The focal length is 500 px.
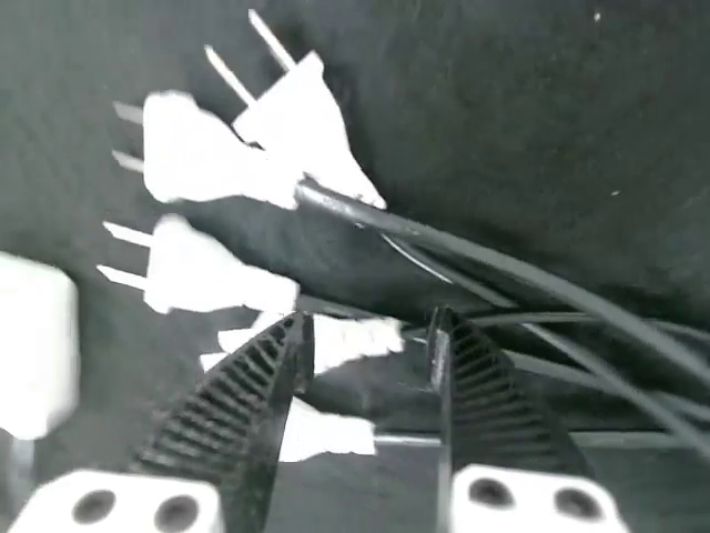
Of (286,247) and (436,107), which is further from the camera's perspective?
(286,247)

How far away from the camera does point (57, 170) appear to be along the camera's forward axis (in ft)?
0.484

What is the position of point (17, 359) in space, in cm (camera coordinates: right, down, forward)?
(-9.8, 3.0, 15.0)

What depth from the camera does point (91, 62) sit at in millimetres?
134

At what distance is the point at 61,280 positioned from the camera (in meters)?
0.153

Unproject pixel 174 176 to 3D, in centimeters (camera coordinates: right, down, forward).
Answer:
(-4.4, -2.1, 12.7)

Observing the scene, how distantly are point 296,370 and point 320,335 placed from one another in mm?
24

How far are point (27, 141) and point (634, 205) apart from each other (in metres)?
0.163

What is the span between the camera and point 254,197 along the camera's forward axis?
131 millimetres

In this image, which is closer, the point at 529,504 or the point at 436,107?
the point at 529,504

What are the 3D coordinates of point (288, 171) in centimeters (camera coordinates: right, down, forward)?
(-1.5, -2.1, 12.3)

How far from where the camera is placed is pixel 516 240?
12.6 cm

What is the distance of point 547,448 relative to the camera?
0.084 meters

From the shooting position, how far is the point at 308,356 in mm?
123

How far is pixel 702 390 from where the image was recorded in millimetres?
128

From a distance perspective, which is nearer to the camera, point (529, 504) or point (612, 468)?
point (529, 504)

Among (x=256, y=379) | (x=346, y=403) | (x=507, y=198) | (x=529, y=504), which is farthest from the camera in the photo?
(x=346, y=403)

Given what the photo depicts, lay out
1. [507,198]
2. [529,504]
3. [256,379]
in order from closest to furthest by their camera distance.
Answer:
[529,504] → [256,379] → [507,198]

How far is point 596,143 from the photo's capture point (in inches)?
4.51

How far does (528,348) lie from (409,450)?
0.164 ft

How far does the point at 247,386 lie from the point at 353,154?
6.2 centimetres

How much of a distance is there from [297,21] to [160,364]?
0.370ft

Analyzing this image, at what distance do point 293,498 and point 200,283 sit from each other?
0.278 feet
